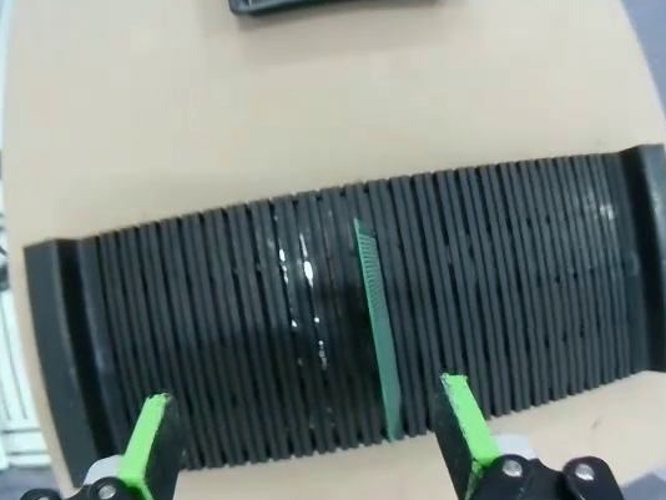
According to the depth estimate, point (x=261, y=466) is 29.6 centimetres from the camera.
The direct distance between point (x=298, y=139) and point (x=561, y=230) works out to 20.3 centimetres.
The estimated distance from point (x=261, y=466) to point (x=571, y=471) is 25.9 centimetres.
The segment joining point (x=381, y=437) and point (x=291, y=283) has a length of 12.3 centimetres.
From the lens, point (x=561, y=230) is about 30.3 centimetres away.
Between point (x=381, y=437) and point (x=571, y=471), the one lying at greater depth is point (x=381, y=437).
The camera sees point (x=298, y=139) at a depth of 32.1 centimetres.
